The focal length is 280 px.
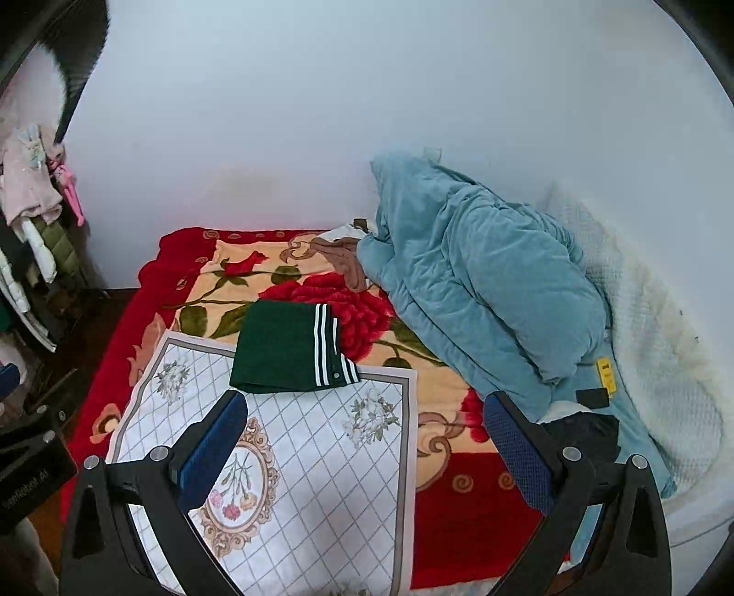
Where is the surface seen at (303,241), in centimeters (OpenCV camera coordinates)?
(-31.6, -34.9, 134.4)

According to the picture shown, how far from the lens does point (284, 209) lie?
126.7 cm

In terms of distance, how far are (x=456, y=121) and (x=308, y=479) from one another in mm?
1471

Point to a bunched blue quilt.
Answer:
(482, 284)

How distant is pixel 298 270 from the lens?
119.7 centimetres

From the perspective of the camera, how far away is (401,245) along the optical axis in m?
1.066

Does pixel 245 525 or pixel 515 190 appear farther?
pixel 515 190

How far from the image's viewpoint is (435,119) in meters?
1.005

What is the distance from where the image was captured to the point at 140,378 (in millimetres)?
714

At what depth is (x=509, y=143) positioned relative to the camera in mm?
1072

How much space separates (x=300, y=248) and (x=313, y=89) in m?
0.754

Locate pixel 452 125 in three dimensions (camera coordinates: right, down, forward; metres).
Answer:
(0.385, -0.841, 1.023)

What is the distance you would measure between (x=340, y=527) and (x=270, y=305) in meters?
0.759

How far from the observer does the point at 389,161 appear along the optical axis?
113.9 centimetres

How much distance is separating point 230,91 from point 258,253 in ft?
2.590

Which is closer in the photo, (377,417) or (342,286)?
(377,417)

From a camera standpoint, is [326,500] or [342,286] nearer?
[326,500]

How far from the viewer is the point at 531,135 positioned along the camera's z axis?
1.026 meters

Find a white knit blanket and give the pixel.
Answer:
[651,348]
